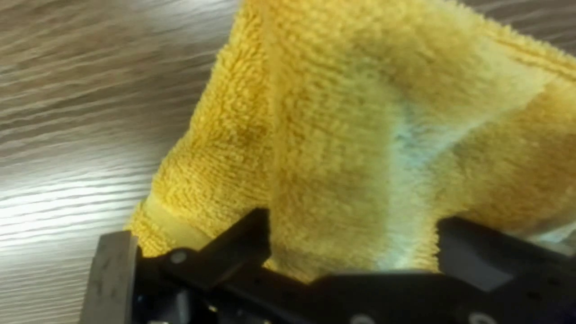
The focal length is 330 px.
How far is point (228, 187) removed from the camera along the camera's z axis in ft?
0.466

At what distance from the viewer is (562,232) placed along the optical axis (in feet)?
0.399

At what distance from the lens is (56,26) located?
0.447ft

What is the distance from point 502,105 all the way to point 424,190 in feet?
0.134

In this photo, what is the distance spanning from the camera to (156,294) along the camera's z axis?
0.092m

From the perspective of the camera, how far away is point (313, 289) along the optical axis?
0.084 meters

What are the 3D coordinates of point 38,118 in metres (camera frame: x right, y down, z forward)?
(-0.115, -0.021, 0.152)

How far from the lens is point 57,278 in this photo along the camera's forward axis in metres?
0.184

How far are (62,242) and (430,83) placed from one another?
0.630 ft

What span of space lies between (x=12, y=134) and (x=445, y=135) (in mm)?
193

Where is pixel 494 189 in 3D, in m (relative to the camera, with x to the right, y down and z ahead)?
(0.078, 0.010, 0.125)

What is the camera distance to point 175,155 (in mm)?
144

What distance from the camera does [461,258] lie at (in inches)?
4.60

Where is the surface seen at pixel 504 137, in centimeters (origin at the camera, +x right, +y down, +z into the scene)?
(7.8, -0.9, 12.0)

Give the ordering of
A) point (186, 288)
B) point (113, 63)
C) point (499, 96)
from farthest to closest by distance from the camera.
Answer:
point (113, 63) > point (499, 96) > point (186, 288)

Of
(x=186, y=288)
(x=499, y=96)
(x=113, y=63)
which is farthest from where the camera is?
(x=113, y=63)

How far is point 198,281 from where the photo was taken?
9.1 cm

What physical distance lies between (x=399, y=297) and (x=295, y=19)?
0.093 metres

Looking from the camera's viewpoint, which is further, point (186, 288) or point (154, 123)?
point (154, 123)

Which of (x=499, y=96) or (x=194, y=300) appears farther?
(x=499, y=96)

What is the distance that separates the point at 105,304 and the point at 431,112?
118mm

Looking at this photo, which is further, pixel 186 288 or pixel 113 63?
pixel 113 63

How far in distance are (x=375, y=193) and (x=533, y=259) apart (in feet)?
0.176
